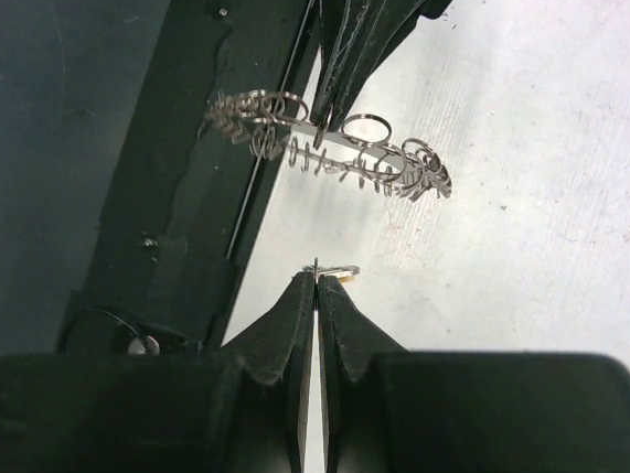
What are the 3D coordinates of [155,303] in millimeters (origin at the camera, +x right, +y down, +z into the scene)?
(-159, 67, 435)

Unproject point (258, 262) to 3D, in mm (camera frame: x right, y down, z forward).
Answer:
(-55, 26, 431)

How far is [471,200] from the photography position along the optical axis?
42.1 centimetres

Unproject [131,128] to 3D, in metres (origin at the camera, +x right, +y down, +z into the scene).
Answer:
(-0.184, -0.109, 0.438)

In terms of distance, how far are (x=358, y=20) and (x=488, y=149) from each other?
307mm

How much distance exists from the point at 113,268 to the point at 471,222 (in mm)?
358

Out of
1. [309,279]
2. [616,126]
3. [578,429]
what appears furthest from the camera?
[616,126]

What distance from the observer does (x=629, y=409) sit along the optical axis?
1.22 inches

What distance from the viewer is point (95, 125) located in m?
0.440

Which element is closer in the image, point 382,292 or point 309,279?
point 309,279

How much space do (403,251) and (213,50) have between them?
0.276 meters

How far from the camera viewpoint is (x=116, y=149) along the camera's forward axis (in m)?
0.439

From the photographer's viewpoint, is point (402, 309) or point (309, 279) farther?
point (402, 309)

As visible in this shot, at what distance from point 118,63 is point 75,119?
0.236ft

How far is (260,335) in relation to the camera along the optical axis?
91mm

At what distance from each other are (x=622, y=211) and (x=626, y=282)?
0.230 ft

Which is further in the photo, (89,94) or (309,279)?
(89,94)

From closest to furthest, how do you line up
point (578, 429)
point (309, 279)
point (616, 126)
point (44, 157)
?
point (578, 429), point (309, 279), point (616, 126), point (44, 157)

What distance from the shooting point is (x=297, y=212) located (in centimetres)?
43.0

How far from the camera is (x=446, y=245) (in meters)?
0.422

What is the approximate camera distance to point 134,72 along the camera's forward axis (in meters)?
0.439

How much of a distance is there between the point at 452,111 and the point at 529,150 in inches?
3.30

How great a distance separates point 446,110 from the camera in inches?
16.67
